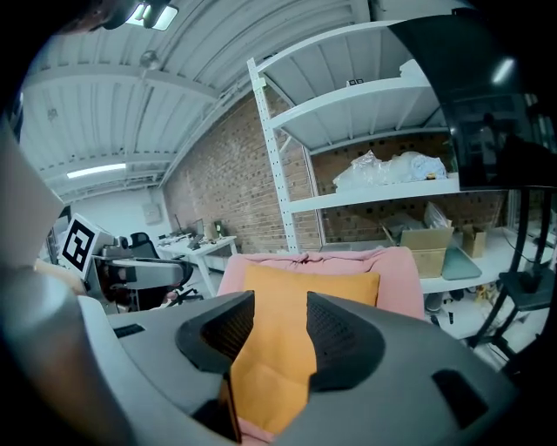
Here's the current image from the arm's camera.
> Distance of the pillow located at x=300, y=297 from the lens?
About 0.29m
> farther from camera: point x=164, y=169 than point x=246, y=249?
Yes
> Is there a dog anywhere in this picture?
No, none visible
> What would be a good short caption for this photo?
Gripper view of a workshop
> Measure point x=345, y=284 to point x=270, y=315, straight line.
About 0.20m
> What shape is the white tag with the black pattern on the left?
It is square, tilted at an angle.
